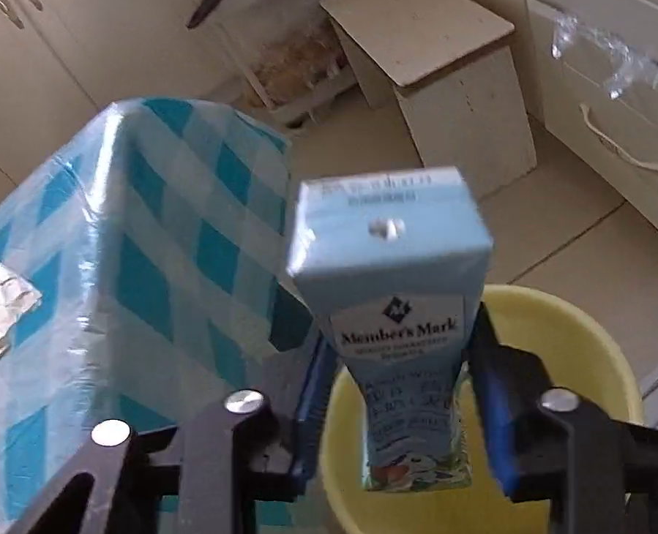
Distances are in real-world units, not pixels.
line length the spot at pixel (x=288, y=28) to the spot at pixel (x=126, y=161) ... 0.643 meters.
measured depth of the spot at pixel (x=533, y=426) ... 0.075 meters.
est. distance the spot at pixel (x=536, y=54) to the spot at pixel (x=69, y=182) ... 0.527 meters.
